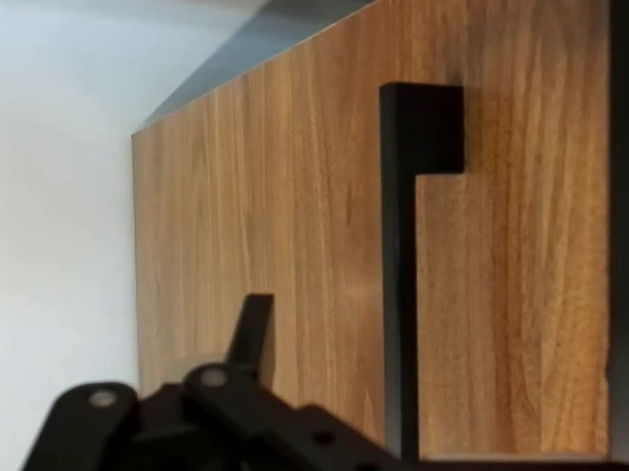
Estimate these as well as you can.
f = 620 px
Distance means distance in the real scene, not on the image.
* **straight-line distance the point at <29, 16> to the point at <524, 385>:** 67.9 centimetres
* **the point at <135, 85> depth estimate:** 75.0 centimetres
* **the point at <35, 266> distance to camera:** 70.3 centimetres
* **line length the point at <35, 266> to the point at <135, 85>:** 24.2 centimetres
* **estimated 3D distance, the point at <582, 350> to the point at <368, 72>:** 16.9 centimetres
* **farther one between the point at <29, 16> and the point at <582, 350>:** The point at <29, 16>
